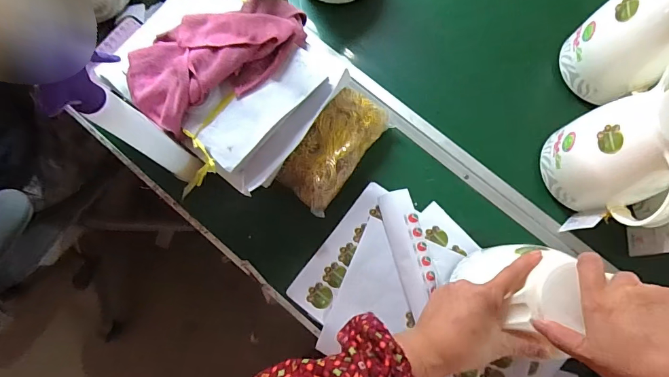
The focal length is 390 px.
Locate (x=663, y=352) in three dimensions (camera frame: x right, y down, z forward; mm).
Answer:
(245, 122, 277)

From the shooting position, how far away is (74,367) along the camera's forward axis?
1048 mm

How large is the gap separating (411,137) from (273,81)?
24.0 centimetres

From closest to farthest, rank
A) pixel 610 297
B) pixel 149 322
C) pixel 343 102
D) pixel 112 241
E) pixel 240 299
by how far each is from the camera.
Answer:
pixel 610 297
pixel 343 102
pixel 112 241
pixel 149 322
pixel 240 299

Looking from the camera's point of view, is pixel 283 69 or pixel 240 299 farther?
pixel 240 299

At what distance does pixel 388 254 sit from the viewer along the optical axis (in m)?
0.58

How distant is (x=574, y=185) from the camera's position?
55.1 centimetres

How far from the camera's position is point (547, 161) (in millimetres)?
588

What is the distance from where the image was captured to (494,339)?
14.58 inches

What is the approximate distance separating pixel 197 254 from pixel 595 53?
43.38 inches

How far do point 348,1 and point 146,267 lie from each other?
0.82 m

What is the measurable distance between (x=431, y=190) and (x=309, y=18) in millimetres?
367

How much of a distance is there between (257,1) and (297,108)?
171 mm

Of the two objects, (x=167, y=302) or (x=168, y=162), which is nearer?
(x=168, y=162)

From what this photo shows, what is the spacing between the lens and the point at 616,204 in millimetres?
537

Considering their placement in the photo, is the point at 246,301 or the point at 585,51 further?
the point at 246,301

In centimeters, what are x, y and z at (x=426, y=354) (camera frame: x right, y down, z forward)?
(8.6, 15.4, 35.7)

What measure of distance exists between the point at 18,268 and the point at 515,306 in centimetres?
71.1

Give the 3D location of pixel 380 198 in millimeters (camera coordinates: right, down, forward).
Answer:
(71, 15, 587)

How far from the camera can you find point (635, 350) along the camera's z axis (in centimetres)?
28.9

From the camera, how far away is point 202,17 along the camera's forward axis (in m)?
0.51

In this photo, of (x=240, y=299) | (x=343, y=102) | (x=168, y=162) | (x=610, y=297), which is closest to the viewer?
(x=610, y=297)

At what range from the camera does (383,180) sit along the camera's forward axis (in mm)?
621
